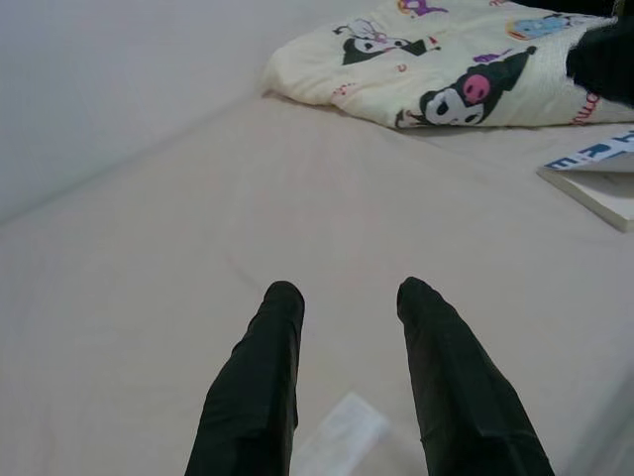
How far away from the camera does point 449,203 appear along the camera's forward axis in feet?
1.85

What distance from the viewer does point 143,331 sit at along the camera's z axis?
0.49 meters

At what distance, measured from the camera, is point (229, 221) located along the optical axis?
623 mm

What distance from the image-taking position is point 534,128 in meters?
0.66

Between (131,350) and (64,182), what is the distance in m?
0.48

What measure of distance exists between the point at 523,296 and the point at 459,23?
751mm

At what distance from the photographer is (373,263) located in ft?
1.67

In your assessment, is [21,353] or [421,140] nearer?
[21,353]

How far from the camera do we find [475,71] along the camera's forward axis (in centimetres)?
63.3

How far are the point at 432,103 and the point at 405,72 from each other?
146mm

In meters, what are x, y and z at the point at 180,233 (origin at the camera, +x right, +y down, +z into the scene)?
(-0.218, -0.002, 0.624)

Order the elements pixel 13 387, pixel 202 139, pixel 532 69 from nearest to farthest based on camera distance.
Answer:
pixel 13 387
pixel 532 69
pixel 202 139

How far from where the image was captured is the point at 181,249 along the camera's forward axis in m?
0.59

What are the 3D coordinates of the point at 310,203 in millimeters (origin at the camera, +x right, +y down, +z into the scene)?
(-17, -47, 617)

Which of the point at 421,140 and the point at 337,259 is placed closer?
the point at 337,259

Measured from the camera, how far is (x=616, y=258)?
455 millimetres

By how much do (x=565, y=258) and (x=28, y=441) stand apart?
61.7cm

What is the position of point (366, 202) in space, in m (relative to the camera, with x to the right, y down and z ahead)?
(0.065, -0.047, 0.596)

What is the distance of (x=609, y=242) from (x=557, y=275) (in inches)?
3.33

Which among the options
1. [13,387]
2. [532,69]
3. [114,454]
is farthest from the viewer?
[532,69]

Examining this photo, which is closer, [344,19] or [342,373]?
[342,373]

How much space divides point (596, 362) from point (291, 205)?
424mm

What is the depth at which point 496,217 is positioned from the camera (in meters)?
0.53
